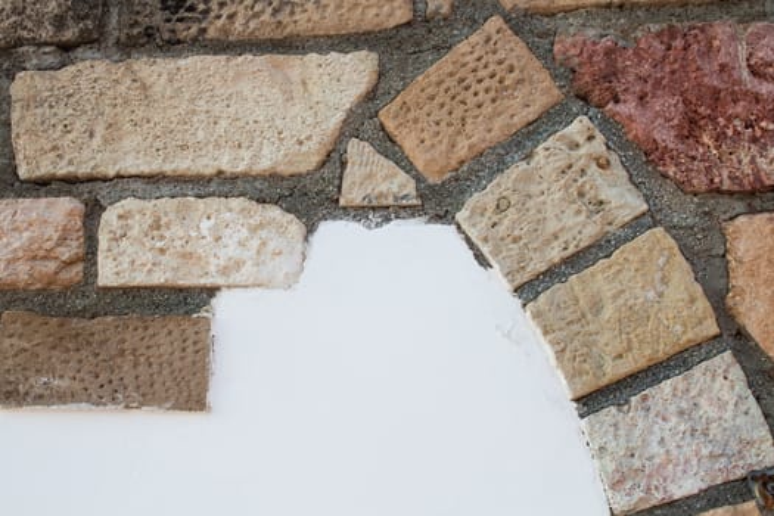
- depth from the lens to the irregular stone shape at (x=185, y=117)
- It's 165.2 cm away.
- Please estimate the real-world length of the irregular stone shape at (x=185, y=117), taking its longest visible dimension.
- Around 38.0 cm long.
